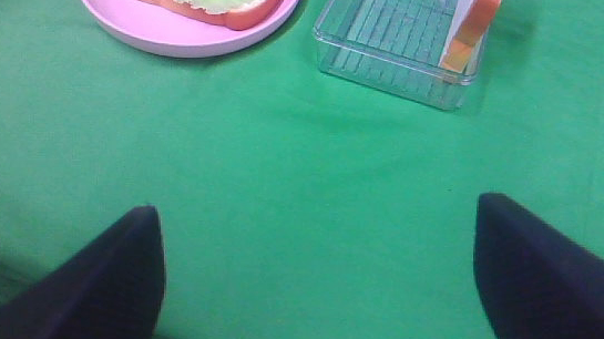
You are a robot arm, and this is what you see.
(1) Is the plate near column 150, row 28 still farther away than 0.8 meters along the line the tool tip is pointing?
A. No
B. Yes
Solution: A
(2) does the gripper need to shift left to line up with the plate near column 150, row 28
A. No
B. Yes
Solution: B
